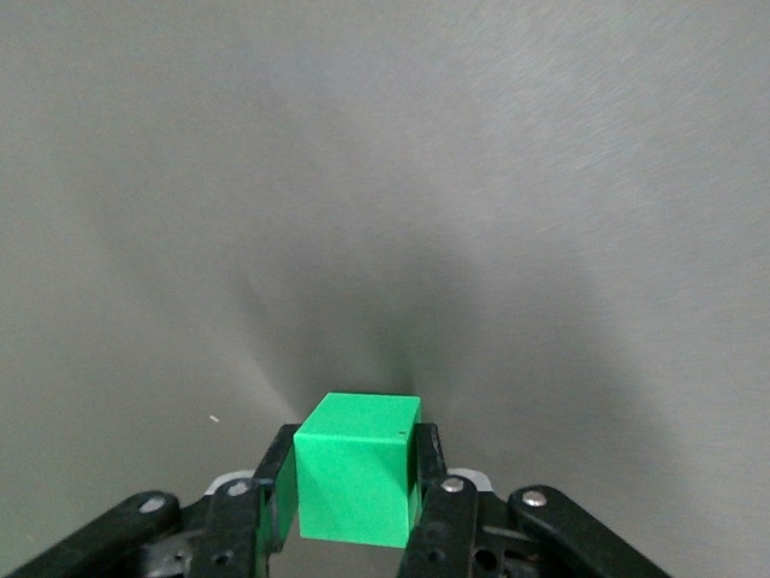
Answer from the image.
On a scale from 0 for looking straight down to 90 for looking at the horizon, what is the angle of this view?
18 degrees
